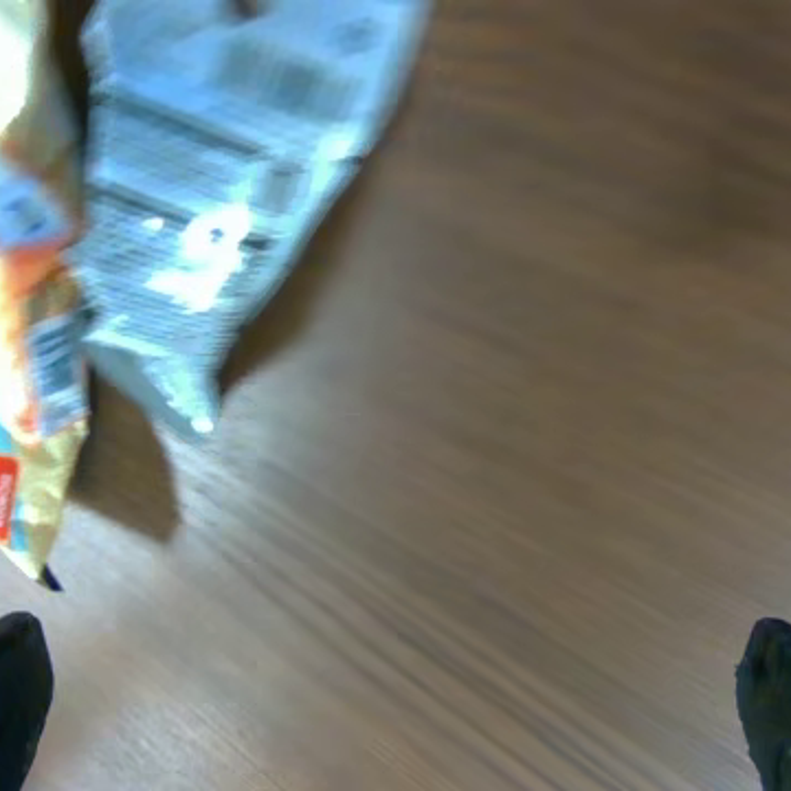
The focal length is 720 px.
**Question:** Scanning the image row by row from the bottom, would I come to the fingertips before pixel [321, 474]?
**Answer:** Yes.

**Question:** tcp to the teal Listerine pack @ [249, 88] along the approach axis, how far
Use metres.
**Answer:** Approximately 0.112 metres.

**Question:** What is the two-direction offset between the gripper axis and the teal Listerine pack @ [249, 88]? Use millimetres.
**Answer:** Move 34 millimetres to the left and 67 millimetres up.

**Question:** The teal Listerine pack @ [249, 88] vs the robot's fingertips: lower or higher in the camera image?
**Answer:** The teal Listerine pack @ [249, 88] is higher in the camera image.

